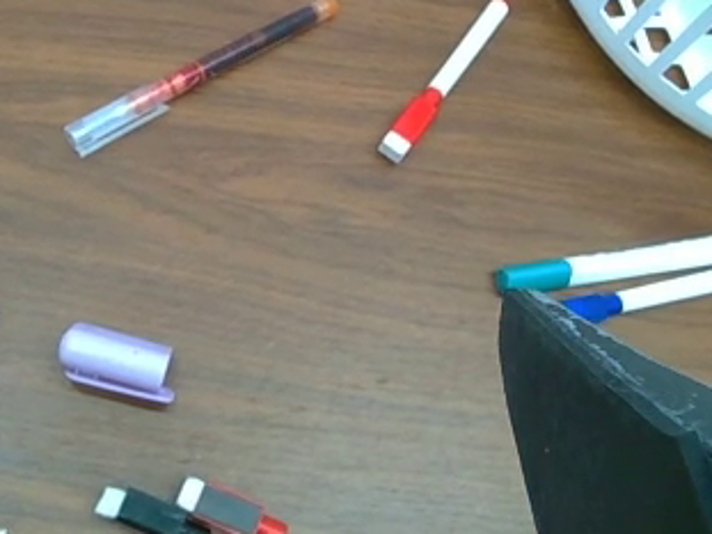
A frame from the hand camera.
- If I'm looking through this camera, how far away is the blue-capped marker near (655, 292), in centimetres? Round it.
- The camera is 40 cm from the blue-capped marker near (655, 292).
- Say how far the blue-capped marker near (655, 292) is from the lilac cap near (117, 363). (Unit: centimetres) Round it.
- Around 23 cm.
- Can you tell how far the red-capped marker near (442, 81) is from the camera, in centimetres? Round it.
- It's about 41 cm away.
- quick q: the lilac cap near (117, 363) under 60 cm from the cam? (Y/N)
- Y
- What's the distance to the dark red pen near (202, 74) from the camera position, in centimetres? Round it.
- Depth: 38 cm.
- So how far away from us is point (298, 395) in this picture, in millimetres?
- Depth: 356 mm.
